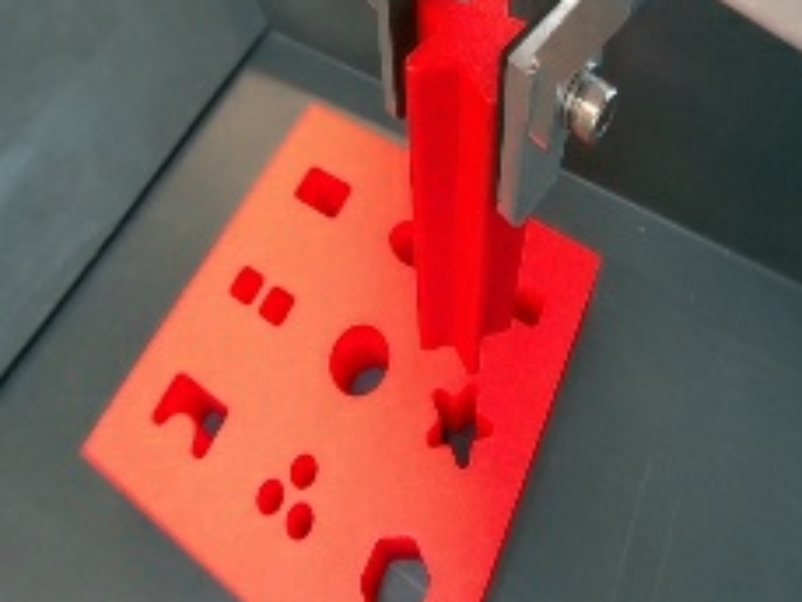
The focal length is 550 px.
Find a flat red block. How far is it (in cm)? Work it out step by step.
Pixel: (211, 362)
Edge pixels: (175, 306), (516, 500)
Span in the image = sqrt((516 - 175)^2 + (500 - 306)^2) = 392 px
Real span ≈ 22.7 cm
Depth = focal length * real span / span in the image = 550 * 22.7 / 392 = 31.8 cm
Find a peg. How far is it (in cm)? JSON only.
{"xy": [467, 169], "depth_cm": 13.7}
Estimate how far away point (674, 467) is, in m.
0.338
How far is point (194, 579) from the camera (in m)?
0.325
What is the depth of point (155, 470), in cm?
30.3
